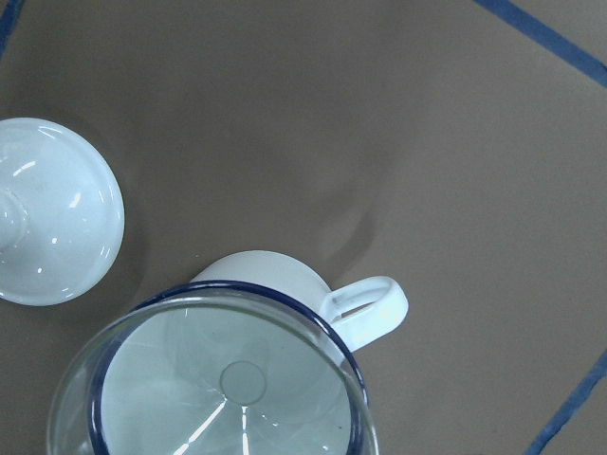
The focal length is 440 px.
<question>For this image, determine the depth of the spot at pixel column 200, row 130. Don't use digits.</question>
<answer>twenty-five centimetres</answer>
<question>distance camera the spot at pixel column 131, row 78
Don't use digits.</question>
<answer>twenty-five centimetres</answer>
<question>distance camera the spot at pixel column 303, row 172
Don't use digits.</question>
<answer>twenty-five centimetres</answer>
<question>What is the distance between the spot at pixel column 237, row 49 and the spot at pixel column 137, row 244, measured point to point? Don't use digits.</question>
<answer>thirteen centimetres</answer>
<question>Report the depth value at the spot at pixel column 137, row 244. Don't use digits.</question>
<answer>twenty-six centimetres</answer>
